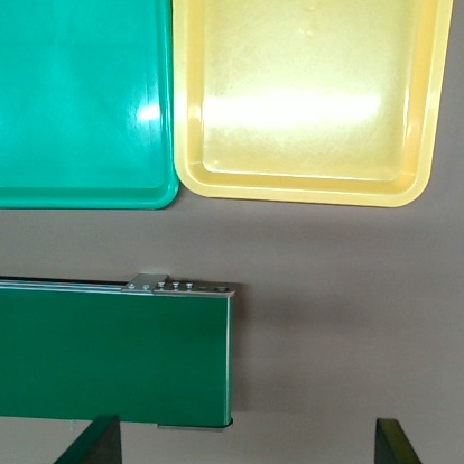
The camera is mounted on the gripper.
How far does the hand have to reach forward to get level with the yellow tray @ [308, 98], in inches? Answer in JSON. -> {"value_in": 12.5}
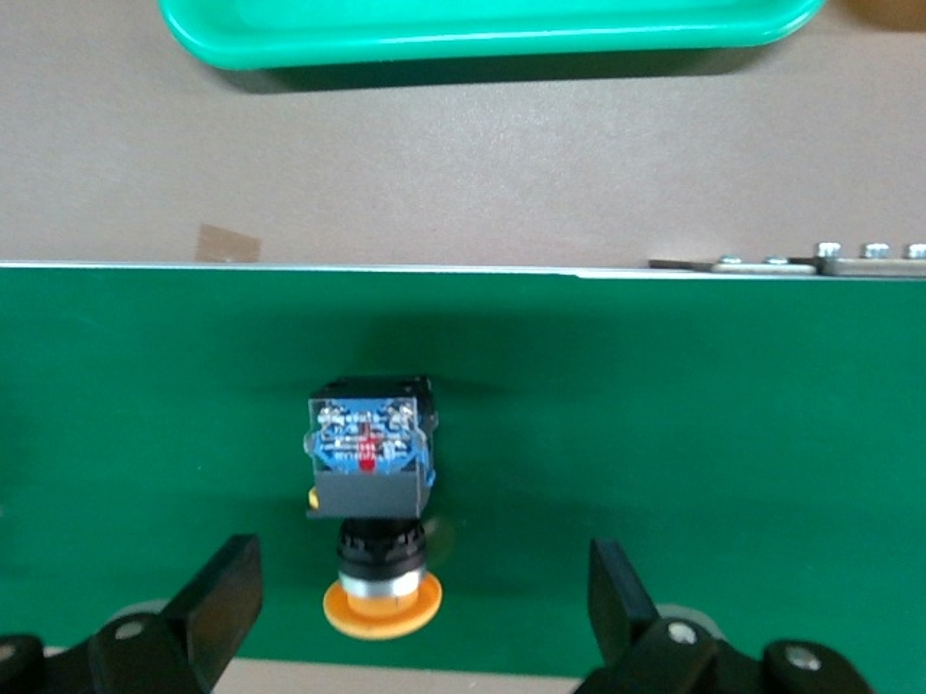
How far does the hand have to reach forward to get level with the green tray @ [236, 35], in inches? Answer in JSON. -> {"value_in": 3.2}
